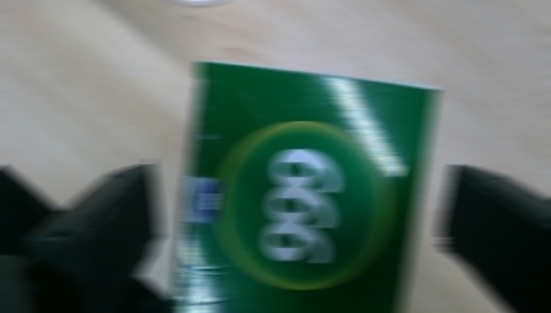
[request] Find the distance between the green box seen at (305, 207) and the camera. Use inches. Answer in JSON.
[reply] {"result_in": 3.9}
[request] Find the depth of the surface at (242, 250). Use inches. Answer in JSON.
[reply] {"result_in": 4.0}
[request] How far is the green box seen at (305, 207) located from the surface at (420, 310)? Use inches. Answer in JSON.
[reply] {"result_in": 5.0}
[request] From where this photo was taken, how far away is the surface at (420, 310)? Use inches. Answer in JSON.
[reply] {"result_in": 7.1}
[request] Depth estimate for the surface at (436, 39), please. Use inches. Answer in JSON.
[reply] {"result_in": 6.8}
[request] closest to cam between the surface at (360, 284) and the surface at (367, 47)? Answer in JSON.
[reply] {"result": "surface at (360, 284)"}
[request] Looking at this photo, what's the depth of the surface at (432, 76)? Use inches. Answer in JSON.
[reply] {"result_in": 6.9}
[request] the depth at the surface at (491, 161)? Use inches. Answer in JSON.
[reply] {"result_in": 6.9}
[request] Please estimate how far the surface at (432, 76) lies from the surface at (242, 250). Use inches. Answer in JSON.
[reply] {"result_in": 5.5}
